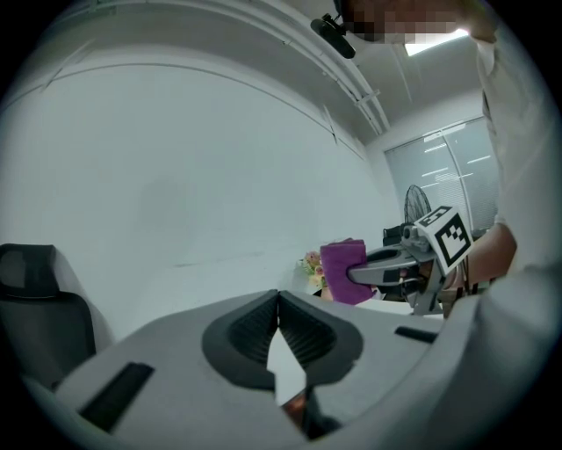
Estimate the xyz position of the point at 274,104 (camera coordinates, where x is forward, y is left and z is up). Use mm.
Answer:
(760, 51, 876)

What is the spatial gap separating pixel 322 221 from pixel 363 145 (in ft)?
7.876

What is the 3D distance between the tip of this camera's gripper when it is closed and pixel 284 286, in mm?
516

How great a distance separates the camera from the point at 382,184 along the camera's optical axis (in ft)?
6.339

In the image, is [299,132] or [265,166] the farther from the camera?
[299,132]

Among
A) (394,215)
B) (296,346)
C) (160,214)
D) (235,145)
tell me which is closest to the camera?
(296,346)

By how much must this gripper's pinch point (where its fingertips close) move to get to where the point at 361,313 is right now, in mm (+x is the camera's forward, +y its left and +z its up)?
(-46, -40, 0)

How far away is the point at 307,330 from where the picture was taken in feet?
0.226

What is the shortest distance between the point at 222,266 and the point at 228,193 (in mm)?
276

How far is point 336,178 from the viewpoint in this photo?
104.2 cm

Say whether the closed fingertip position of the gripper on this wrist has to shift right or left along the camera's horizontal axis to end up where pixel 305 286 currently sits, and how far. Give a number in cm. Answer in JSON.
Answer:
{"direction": "right", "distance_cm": 11.5}

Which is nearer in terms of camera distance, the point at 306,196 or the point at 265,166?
the point at 265,166

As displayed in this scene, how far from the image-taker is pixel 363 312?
6.5 centimetres

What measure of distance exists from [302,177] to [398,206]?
205.7cm

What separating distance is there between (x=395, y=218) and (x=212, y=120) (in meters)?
2.649

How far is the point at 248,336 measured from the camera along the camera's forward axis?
65mm

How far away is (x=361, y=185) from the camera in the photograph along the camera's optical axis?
142.9 centimetres

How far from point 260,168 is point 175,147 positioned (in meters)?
0.375

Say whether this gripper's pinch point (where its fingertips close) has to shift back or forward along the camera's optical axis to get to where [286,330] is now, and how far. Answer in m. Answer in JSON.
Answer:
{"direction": "back", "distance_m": 0.021}

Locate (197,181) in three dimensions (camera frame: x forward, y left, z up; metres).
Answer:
(0.424, 0.308, 0.159)

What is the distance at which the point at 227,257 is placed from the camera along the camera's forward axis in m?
0.452

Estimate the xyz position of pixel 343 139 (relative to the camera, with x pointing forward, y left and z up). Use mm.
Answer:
(1401, -781, 1076)

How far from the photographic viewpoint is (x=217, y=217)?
45.2 cm

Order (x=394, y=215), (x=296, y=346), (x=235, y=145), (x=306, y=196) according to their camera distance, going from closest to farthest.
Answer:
(x=296, y=346) → (x=235, y=145) → (x=306, y=196) → (x=394, y=215)

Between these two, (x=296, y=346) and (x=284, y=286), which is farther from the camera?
(x=284, y=286)

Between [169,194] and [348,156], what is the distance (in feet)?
5.533

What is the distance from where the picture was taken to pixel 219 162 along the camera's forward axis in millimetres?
486
